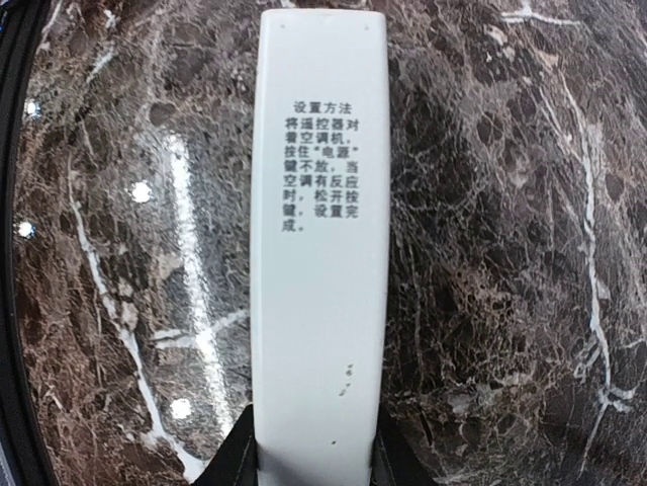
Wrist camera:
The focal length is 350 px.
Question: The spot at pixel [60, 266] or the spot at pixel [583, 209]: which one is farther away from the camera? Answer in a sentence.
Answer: The farther one is the spot at pixel [60, 266].

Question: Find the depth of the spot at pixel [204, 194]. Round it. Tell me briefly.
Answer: 0.16 m.

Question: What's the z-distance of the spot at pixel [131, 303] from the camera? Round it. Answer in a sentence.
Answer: Its depth is about 0.16 m.

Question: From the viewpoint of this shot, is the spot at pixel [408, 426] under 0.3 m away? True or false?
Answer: True.

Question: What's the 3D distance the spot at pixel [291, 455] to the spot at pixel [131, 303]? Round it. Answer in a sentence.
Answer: It's about 0.12 m.

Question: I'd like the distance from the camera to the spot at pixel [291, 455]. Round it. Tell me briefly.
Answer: 0.07 m from the camera.

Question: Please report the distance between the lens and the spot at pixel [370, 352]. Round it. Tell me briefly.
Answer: 0.07 m or so.

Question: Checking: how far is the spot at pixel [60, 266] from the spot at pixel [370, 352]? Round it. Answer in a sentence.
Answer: I'd say 0.18 m.

